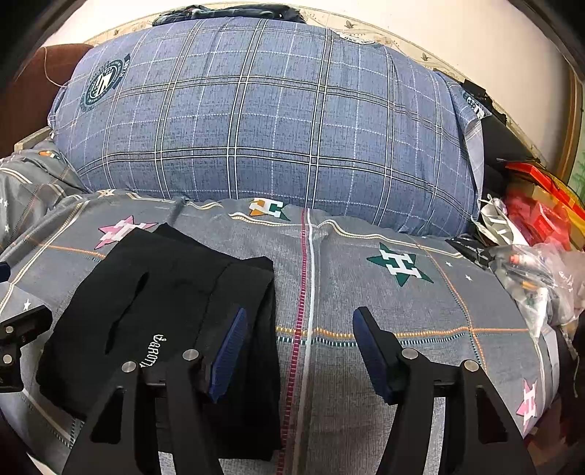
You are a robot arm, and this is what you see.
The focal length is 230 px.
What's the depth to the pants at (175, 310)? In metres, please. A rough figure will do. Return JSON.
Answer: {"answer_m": 0.14}
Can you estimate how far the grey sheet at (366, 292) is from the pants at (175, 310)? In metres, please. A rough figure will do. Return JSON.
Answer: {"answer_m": 0.20}
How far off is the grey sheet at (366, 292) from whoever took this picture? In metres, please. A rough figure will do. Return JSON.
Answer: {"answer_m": 0.25}
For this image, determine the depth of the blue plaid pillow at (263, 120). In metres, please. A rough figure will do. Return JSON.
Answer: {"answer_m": 0.37}
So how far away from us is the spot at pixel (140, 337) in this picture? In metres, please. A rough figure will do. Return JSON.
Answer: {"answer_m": 0.12}
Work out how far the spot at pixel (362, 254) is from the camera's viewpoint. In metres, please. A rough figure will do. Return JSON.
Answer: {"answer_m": 0.31}
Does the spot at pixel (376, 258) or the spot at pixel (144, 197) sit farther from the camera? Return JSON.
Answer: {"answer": "spot at pixel (144, 197)"}
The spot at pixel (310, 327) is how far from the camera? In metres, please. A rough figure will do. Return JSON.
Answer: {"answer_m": 0.20}
